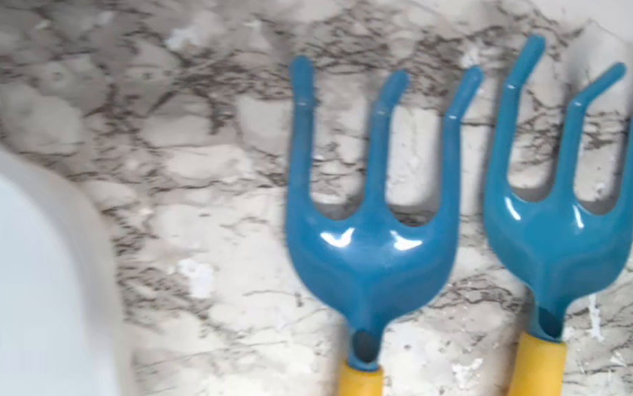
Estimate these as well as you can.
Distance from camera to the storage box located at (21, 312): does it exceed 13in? no
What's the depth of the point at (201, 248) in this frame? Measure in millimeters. It's about 186mm away.
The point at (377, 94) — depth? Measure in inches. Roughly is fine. 8in, roughly.
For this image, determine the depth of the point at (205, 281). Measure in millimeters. Somewhere near 188mm.
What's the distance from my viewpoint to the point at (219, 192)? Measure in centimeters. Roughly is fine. Roughly 18cm from the viewpoint.
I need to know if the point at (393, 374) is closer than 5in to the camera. no
